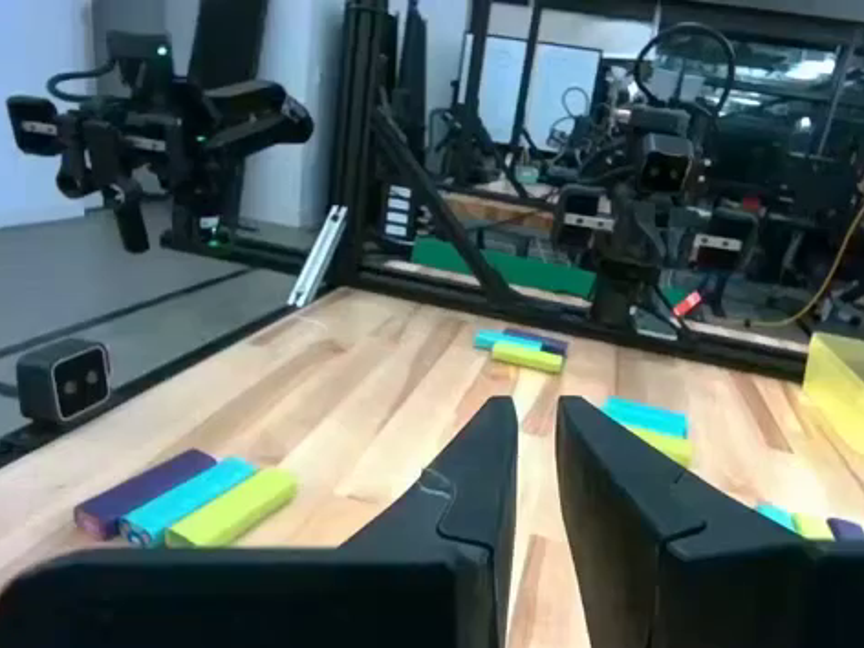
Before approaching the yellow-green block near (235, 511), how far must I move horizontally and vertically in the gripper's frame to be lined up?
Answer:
Left 157 millimeters and down 161 millimeters
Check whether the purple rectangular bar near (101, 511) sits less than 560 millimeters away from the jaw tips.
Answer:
Yes
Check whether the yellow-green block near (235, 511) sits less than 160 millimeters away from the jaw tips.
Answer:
No
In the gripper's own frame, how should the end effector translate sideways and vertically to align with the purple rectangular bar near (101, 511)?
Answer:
Left 220 millimeters and down 148 millimeters
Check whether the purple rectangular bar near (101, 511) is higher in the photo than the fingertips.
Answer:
No
